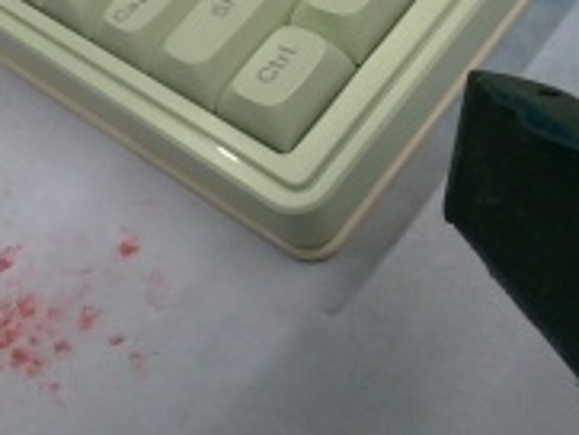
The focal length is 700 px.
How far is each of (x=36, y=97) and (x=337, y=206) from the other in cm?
9.6

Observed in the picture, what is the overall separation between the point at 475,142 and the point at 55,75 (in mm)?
102

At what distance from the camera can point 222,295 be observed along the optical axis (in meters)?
0.146

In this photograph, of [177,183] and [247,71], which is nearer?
[247,71]

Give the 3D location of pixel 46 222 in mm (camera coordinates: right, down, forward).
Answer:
(-59, 1, 162)

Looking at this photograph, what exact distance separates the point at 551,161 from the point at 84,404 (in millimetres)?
100

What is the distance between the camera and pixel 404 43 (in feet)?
0.449

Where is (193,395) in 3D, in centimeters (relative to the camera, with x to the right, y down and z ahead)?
(-1.9, 3.5, 13.8)

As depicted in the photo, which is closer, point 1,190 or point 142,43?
point 142,43

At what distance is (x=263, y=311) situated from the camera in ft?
0.468

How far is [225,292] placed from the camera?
0.478ft

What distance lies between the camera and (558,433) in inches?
4.90

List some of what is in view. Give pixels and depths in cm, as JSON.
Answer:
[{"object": "Ctrl key", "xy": [283, 78], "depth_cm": 13.0}]

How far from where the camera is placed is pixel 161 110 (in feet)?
0.463

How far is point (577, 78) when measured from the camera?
0.151 metres

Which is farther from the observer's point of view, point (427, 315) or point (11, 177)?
point (11, 177)

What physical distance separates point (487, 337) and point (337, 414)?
0.030 meters

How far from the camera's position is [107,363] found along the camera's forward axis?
0.144m
